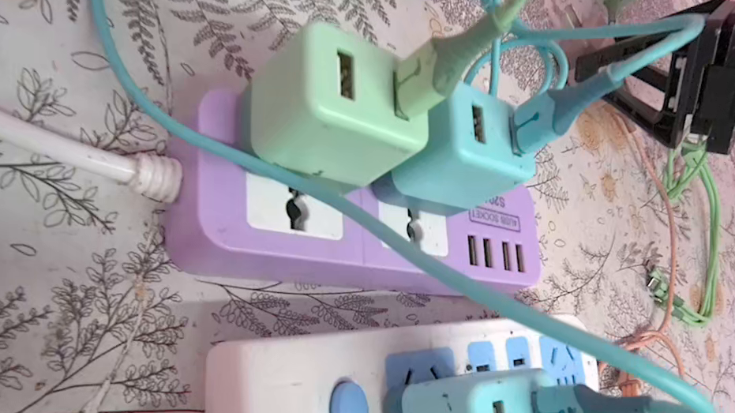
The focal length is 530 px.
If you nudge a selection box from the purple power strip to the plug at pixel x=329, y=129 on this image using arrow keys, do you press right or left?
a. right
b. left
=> a
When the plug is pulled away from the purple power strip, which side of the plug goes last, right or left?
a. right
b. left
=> b
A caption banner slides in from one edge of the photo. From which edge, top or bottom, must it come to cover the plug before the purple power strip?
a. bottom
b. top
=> b
